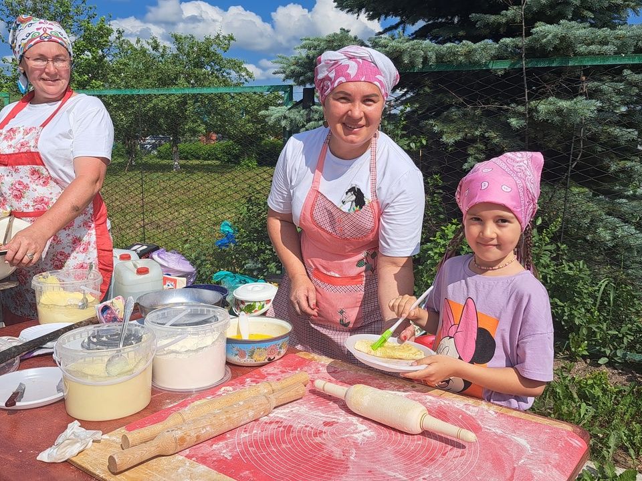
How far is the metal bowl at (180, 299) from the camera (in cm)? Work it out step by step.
Edge pixels: (136, 304), (221, 293)
Actual size across the view ~ 32.1 cm
Size in pixels = sqrt((221 - 136)**2 + (304 - 293)**2) = 86 px
Focal length ~ 540 px
Depth = focal length * actual size / size in pixels = 540 * 32.1 / 86 = 201.6 cm
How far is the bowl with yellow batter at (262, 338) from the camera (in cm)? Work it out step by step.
Edge pixels: (226, 341), (289, 341)
Actual size across the view ~ 21.0 cm
Size in pixels = 289 - 226 = 63 px
Depth = focal length * actual size / size in pixels = 540 * 21.0 / 63 = 180.0 cm
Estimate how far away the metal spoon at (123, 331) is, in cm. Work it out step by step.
Edge pixels: (128, 297), (112, 374)
Actual size across the view ~ 20.7 cm
Size in pixels = sqrt((128 - 112)**2 + (374 - 297)**2) = 79 px
Depth = focal length * actual size / size in pixels = 540 * 20.7 / 79 = 141.5 cm
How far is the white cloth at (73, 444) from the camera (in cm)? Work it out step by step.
Edge pixels: (36, 459), (102, 433)
Actual size across the view ~ 16.8 cm
Size in pixels = sqrt((102 - 36)**2 + (459 - 433)**2) = 71 px
Depth = focal length * actual size / size in pixels = 540 * 16.8 / 71 = 127.8 cm
